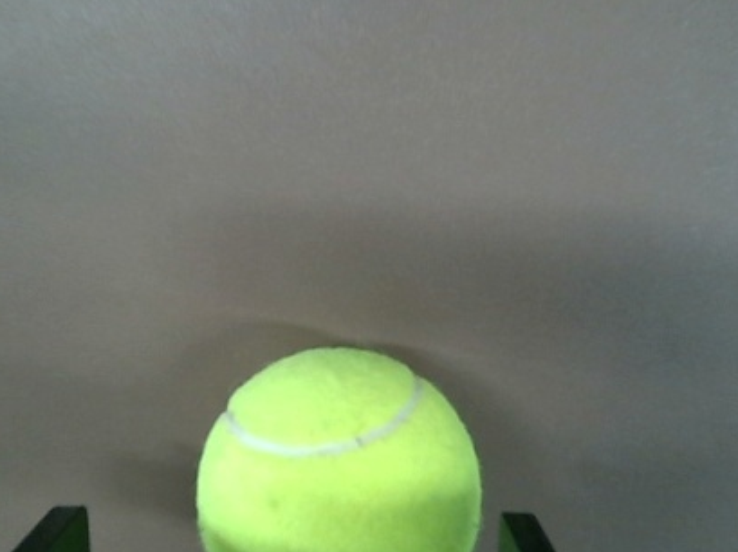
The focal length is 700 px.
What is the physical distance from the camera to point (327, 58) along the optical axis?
0.18m

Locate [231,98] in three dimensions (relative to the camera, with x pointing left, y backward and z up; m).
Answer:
(0.036, -0.183, 0.047)

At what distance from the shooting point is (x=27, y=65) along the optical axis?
0.18 meters

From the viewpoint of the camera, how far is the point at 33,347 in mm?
195

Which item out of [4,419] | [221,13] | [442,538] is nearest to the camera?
[442,538]

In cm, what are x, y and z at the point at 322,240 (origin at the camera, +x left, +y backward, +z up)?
(1.3, -19.1, 1.0)

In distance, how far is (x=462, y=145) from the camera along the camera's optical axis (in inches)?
7.36

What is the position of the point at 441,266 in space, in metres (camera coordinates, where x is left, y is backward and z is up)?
(-0.020, -0.193, 0.003)

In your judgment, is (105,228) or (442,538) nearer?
(442,538)

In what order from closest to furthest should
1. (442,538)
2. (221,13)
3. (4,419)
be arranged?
(442,538)
(221,13)
(4,419)

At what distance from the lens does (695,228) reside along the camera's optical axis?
193 millimetres

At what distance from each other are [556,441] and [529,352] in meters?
0.03

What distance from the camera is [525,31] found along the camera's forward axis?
182mm

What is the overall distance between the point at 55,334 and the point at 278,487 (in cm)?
9.0

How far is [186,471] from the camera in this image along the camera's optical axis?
203 mm

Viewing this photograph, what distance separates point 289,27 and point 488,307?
92mm

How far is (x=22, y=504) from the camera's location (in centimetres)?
20.4

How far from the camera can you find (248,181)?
0.615ft

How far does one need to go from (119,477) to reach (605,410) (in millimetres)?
143

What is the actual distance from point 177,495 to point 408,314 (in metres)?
0.09

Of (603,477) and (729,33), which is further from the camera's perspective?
(603,477)

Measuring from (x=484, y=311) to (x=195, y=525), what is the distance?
10.7 centimetres

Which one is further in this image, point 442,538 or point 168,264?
point 168,264
